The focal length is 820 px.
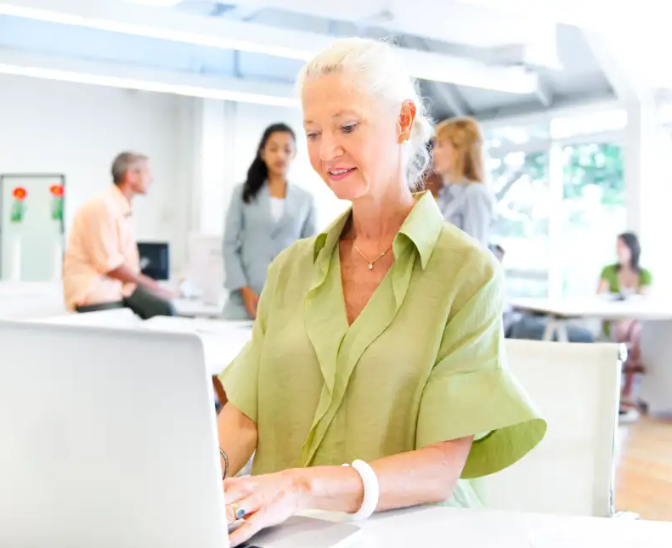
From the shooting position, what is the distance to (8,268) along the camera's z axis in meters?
7.01

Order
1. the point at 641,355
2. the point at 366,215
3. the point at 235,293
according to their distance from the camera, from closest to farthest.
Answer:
the point at 366,215 → the point at 235,293 → the point at 641,355

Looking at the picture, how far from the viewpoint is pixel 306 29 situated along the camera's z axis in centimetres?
885

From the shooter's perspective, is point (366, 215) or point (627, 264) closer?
point (366, 215)

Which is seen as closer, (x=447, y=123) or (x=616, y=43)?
(x=447, y=123)

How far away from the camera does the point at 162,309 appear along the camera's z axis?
3624 mm

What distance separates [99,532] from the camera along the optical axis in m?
0.78

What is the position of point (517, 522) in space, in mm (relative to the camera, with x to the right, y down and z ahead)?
(237, 324, 1064)

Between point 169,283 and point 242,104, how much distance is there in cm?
364

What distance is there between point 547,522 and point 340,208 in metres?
8.34

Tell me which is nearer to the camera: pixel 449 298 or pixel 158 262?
pixel 449 298

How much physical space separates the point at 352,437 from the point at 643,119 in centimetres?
681

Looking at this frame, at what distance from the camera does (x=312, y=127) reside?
129 cm

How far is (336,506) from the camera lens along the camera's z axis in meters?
1.04

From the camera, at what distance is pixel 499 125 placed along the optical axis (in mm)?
9117

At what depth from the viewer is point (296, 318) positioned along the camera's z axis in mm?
1346

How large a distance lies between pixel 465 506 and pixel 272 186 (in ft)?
8.52

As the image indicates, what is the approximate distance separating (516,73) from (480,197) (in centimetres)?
395

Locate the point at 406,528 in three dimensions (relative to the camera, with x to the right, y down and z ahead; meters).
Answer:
(0.09, 0.32, 1.04)

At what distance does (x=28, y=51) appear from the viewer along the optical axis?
7.46m

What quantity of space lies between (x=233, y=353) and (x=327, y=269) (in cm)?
120

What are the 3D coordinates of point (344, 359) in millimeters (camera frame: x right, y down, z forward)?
(13, 132, 1251)

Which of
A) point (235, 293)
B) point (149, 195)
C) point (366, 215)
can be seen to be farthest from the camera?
point (149, 195)
